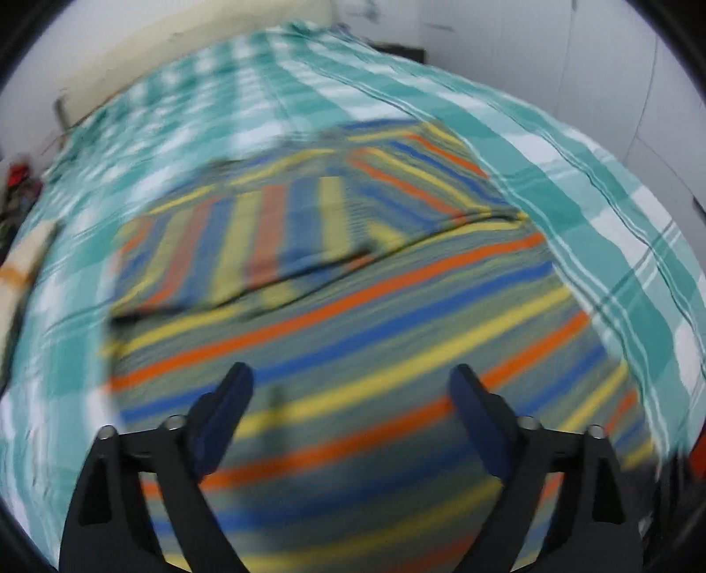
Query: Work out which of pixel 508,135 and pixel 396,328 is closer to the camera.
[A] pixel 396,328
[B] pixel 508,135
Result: A
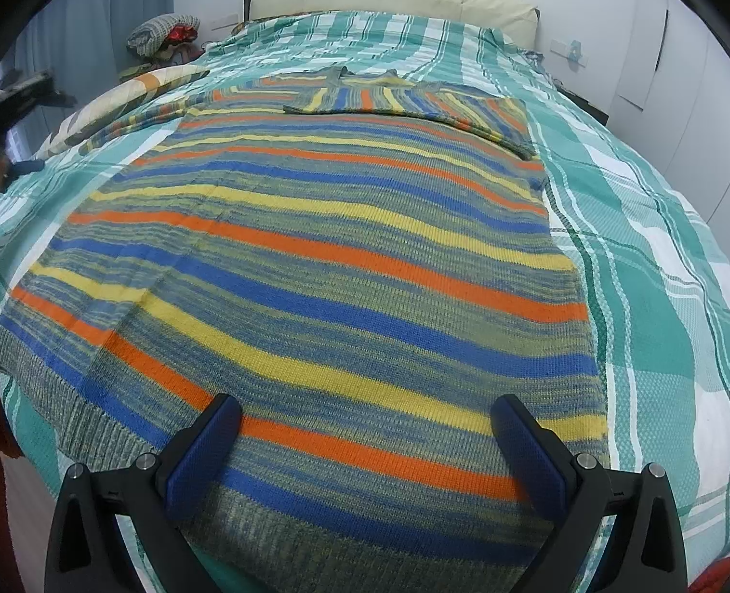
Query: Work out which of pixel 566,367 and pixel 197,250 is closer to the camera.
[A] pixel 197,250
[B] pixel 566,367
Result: B
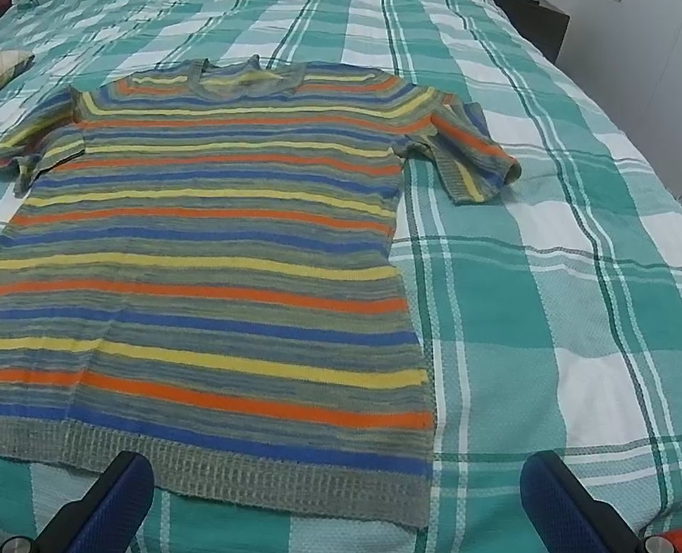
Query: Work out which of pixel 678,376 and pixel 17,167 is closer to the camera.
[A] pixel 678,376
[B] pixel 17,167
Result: A
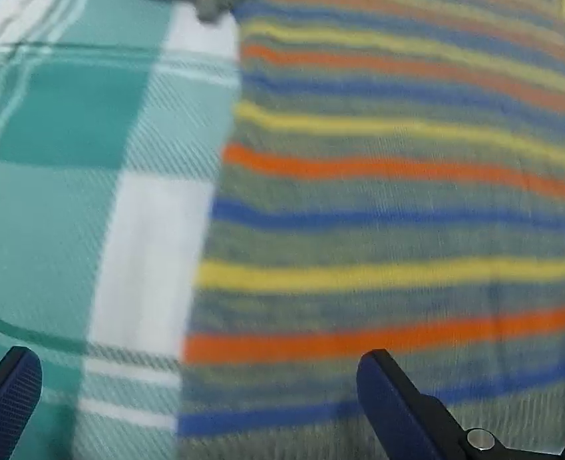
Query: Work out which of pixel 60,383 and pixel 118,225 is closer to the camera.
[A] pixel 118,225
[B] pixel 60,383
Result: B
